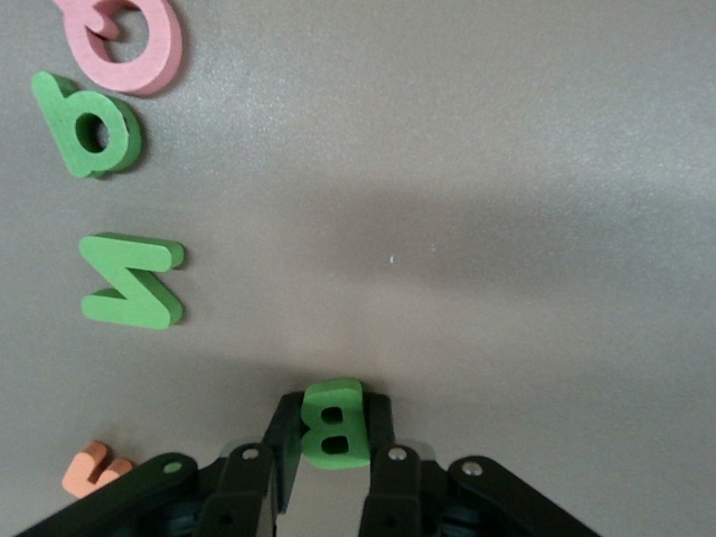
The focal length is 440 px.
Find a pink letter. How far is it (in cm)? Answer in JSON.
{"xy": [91, 25], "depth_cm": 12.6}
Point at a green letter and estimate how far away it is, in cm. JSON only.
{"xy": [140, 302], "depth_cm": 14.7}
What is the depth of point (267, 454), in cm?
11.7
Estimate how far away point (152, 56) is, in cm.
12.8
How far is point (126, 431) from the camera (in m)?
0.17
